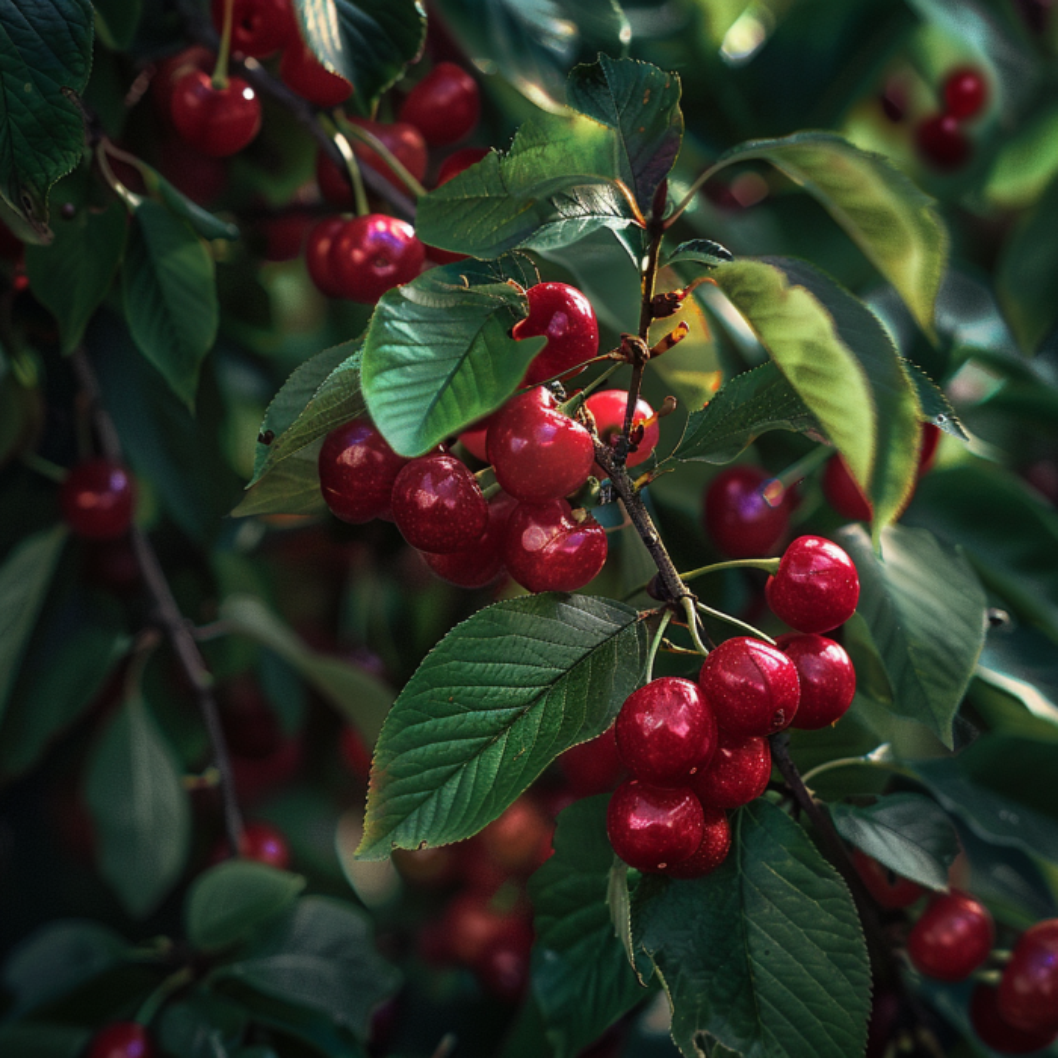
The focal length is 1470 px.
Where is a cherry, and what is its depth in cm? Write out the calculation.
Position in the image: (538, 448)
Edges: (508, 401), (567, 494)
Apparent size = √((567 − 508)² + (494 − 401)²) = 110 px
Real size ≈ 2.1 cm
Distance = focal length × real size / apparent size = 1470 × 2.1 / 110 = 28.1 cm
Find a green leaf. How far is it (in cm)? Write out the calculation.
Position in the image: (496, 715)
Edges: (357, 851), (620, 603)
Apparent size = √((620 − 357)² + (851 − 603)²) = 361 px
Real size ≈ 6.9 cm
Distance = focal length × real size / apparent size = 1470 × 6.9 / 361 = 28.1 cm
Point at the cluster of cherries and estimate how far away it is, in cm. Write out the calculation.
Position in the image: (730, 718)
Edges: (624, 860), (851, 561)
Apparent size = √((851 − 624)² + (860 − 561)²) = 375 px
Real size ≈ 7.1 cm
Distance = focal length × real size / apparent size = 1470 × 7.1 / 375 = 27.8 cm
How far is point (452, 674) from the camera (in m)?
0.281
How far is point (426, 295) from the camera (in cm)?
27.2
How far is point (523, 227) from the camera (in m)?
0.284
